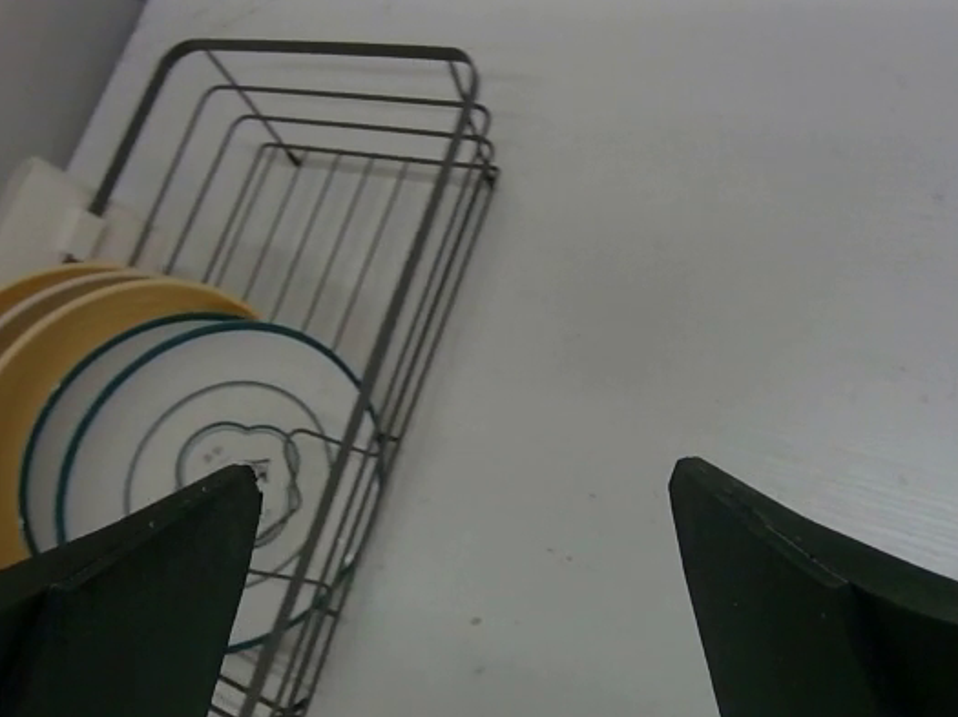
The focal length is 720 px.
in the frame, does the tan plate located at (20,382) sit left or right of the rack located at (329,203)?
left
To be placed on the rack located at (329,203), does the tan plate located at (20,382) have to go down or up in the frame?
up
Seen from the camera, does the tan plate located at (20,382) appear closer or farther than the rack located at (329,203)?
closer
